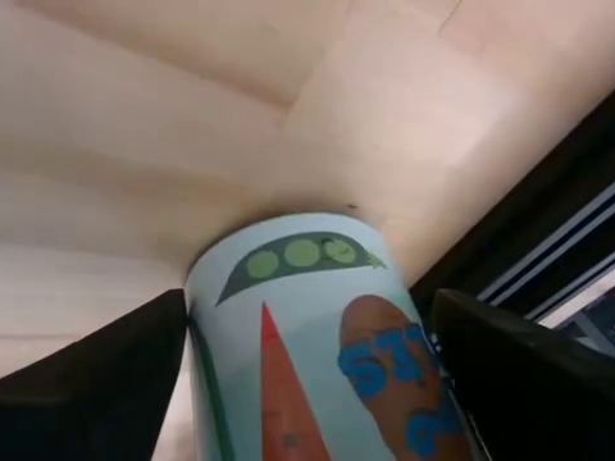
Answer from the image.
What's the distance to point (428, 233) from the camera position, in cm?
14.5 cm

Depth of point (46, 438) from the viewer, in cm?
4.8 cm

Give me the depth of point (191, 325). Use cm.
10.1 cm

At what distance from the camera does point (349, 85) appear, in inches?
3.5 in

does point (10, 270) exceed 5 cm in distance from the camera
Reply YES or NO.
YES

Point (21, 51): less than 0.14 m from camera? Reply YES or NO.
YES

